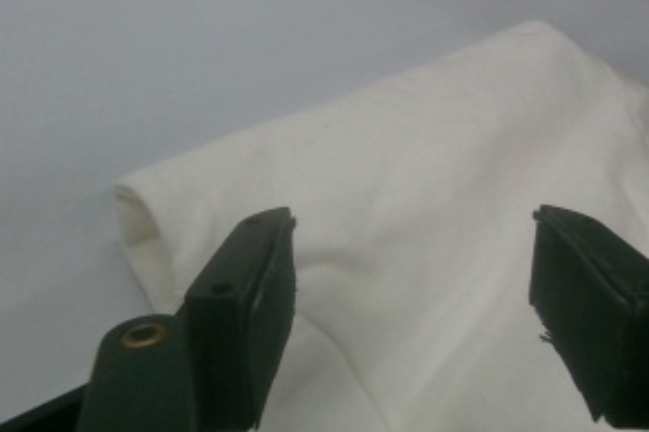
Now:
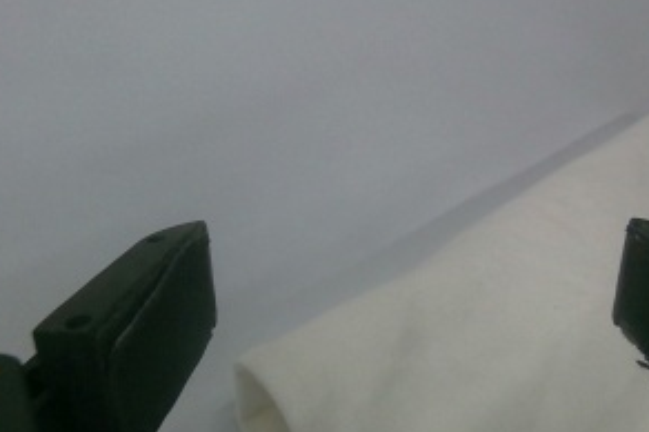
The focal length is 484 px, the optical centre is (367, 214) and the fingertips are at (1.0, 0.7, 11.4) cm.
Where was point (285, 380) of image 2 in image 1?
[156, 196]
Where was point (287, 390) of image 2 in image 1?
[158, 203]
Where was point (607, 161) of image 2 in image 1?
[463, 56]
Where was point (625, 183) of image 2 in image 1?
[476, 73]
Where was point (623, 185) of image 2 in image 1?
[473, 74]
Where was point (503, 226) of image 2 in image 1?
[362, 97]
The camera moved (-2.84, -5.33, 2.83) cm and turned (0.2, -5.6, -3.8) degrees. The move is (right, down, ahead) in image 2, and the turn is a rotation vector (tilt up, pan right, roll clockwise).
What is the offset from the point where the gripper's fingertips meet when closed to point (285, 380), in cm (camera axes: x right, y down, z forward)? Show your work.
Same point in image 1: (156, 196)
Lens distortion: small
Corrected for the turn = (156, 196) rotated by (-0.2, 5.6, 3.8) degrees = (212, 186)
Disparity in y = 186 − 380 = -194 px
Pixels from centre = 186 − 214 = -28 px
Depth = (focal length × move down − pixels from centre × move ahead) ÷ disparity = (484 × (-5.33) − (-28) × 2.83) ÷ (-194) = (-2579.72 − (-79.24)) ÷ (-194) = -2500.48 ÷ (-194) = 12.9 cm
Right of the camera = (x − centre x) × depth ÷ focal length = (285 − 367) × 12.9 ÷ 484 = -2.2 cm
Down from the camera = (y − centre y) × depth ÷ focal length = (380 − 214) × 12.9 ÷ 484 = 4.4 cm
From the fingertips = (right, down, depth) − fingertips = (-2.2, 4.4, 12.9) − (1.0, 0.7, 11.4) = (-3.2, 3.7, 1.5) cm
Between the fingers? no
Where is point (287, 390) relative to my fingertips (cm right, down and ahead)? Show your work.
Same point in image 1: (158, 203)
Lens distortion: small
Corrected for the turn = (158, 203) rotated by (-0.2, 5.6, 3.8) degrees = (213, 193)
Disparity in y = 193 − 390 = -197 px
Pixels from centre = 193 − 214 = -21 px
Depth = (focal length × move down − pixels from centre × move ahead) ÷ disparity = (484 × (-5.33) − (-21) × 2.83) ÷ (-197) = (-2579.72 − (-59.43)) ÷ (-197) = -2520.29 ÷ (-197) = 12.8 cm
Right of the camera = (x − centre x) × depth ÷ focal length = (287 − 367) × 12.8 ÷ 484 = -2.1 cm
Down from the camera = (y − centre y) × depth ÷ focal length = (390 − 214) × 12.8 ÷ 484 = 4.7 cm
From the fingertips = (right, down, depth) − fingertips = (-2.1, 4.7, 12.8) − (1.0, 0.7, 11.4) = (-3.1, 4.0, 1.4) cm
Between the fingers? no
